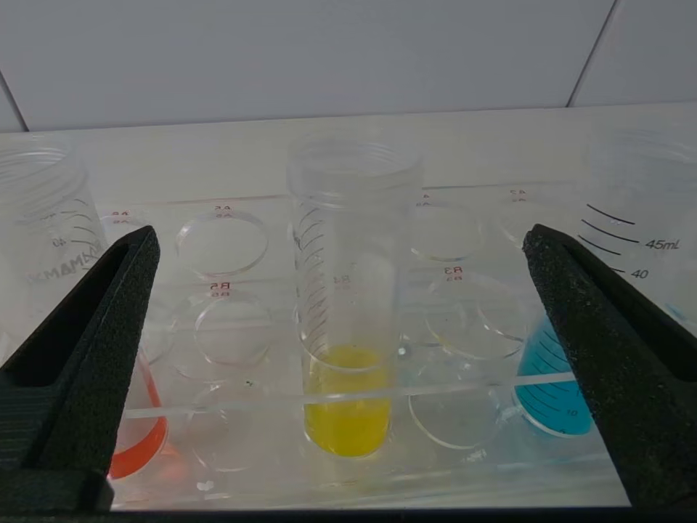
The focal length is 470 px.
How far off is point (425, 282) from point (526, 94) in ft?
0.637

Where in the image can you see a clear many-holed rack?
(225,242)

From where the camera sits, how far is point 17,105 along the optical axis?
0.294m

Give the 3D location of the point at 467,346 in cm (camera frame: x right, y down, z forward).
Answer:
(5.4, 3.9, 21.8)

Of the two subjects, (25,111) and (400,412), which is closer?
(400,412)

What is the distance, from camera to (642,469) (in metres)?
0.081

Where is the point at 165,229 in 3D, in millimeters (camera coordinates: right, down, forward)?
(-104, -18, 258)

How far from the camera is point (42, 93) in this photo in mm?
289

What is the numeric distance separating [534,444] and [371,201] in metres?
0.144

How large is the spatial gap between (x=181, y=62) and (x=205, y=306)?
0.549 feet

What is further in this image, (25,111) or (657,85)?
(657,85)

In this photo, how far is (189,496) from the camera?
163 mm

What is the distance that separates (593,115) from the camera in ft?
1.197

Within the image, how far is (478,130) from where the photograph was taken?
343 millimetres

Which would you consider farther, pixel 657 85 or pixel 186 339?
pixel 657 85

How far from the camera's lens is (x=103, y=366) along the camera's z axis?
0.083m

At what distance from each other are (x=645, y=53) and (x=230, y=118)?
0.295 meters

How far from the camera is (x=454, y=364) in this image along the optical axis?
0.211m
